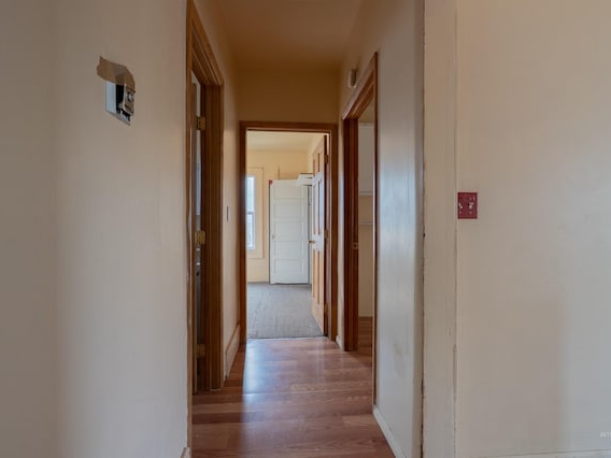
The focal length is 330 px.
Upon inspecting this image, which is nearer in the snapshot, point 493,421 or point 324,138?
point 493,421

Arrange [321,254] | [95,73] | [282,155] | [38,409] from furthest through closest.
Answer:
[282,155], [321,254], [95,73], [38,409]

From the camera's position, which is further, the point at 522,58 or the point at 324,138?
the point at 324,138

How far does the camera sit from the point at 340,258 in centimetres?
306

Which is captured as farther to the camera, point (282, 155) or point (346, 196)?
point (282, 155)

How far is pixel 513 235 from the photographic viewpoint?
144cm

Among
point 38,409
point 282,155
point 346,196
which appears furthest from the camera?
point 282,155

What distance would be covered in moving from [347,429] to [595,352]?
124 cm

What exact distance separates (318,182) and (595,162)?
2.59m

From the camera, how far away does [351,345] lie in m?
2.96

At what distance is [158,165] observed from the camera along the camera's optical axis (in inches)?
46.0

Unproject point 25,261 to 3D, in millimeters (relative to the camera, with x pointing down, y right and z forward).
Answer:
(55, -470, 560)

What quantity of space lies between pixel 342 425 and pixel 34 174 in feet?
6.16

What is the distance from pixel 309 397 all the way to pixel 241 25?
273 centimetres

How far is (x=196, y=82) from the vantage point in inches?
88.7

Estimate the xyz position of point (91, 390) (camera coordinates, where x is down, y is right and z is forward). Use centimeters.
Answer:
(36, -48, 75)

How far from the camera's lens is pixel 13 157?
533mm

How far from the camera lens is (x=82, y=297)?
2.34 ft

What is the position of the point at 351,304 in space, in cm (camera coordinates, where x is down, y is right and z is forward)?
(67, 41, 295)

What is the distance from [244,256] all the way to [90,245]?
2.47 meters

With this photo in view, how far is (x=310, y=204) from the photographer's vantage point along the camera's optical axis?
653 cm

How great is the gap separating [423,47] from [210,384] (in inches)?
89.6

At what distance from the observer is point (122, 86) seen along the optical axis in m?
0.86
